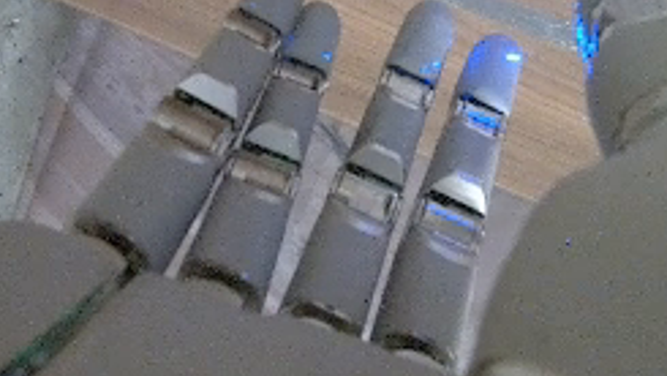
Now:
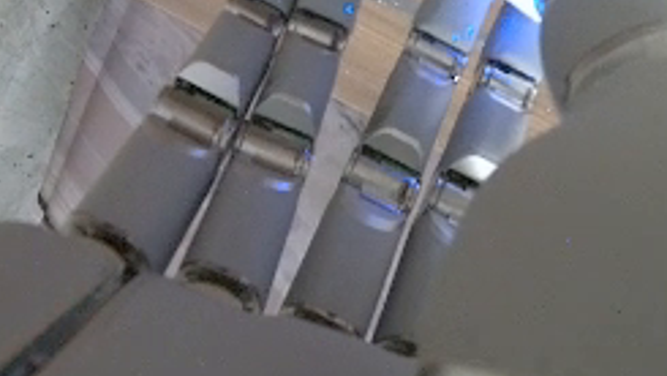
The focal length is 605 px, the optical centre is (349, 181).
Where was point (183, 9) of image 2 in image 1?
[154, 25]
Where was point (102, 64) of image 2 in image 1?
[72, 89]
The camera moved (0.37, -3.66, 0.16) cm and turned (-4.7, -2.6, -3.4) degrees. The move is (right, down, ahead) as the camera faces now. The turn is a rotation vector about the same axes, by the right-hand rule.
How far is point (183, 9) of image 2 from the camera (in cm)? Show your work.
Same point in image 1: (154, 25)
Lens distortion: small, but non-square pixels can throw off triangulation
Estimated depth ≈ 45.1 cm
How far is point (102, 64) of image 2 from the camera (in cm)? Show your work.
Same point in image 1: (72, 89)
Lens distortion: small, but non-square pixels can throw off triangulation
Estimated depth ≈ 51.8 cm
